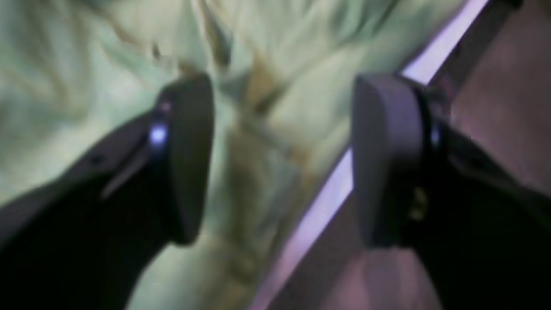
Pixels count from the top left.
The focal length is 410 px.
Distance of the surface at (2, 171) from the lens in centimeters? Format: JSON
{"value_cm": 14.6}
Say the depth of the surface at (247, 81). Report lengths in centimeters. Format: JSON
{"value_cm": 17.6}
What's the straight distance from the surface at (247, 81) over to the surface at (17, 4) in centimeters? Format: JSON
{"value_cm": 9.0}
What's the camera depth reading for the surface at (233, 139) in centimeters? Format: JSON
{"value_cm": 16.7}
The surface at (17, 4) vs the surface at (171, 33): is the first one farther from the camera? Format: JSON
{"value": false}
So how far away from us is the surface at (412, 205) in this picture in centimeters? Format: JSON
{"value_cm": 8.7}
